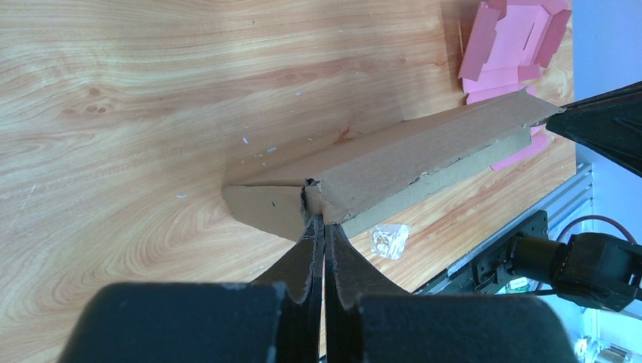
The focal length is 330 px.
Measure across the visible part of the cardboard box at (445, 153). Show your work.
True size: about 22.4 cm
Endpoints: (250, 225), (560, 111)
Apparent size = sqrt((560 - 250)^2 + (225 - 111)^2) = 330 px
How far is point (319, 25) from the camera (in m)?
0.286
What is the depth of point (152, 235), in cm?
23.1
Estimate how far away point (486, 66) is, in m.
0.420
